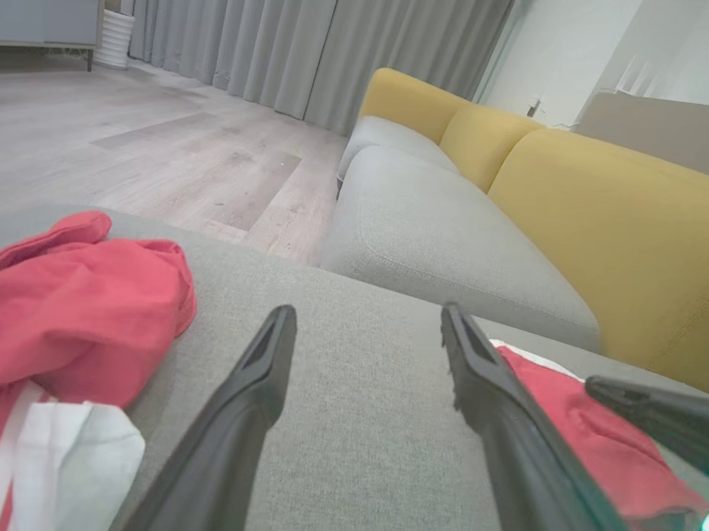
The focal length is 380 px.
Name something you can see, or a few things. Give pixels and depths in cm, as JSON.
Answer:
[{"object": "grey seat", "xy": [427, 235], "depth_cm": 74.4}]

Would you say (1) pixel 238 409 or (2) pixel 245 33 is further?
(2) pixel 245 33

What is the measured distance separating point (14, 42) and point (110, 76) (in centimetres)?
72.8

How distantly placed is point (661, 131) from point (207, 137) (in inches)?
80.45

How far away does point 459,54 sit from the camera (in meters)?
3.377

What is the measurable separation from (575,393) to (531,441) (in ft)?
0.948

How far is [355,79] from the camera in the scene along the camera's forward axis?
11.427 ft

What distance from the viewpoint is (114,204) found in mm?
1154

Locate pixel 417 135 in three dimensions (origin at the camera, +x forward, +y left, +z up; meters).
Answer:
(2.493, -0.421, 0.859)

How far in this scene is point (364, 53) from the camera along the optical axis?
3388mm

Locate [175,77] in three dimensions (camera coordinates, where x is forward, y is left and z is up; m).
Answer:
(3.284, 1.538, 1.620)

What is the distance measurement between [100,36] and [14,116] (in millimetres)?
1370

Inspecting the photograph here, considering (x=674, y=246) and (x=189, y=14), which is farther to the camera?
(x=189, y=14)

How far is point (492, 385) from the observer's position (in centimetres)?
7.4

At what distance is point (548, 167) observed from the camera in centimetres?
125.7

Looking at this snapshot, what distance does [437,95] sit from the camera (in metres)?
2.685

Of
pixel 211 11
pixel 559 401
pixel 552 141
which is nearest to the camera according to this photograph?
pixel 559 401

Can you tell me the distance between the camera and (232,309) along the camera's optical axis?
329mm
